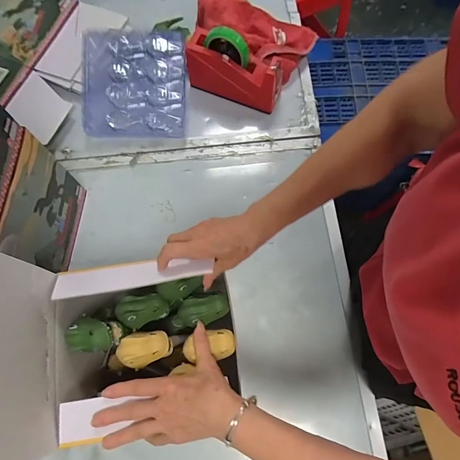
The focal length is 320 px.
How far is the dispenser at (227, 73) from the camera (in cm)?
67.2
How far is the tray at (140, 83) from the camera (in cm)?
69.1
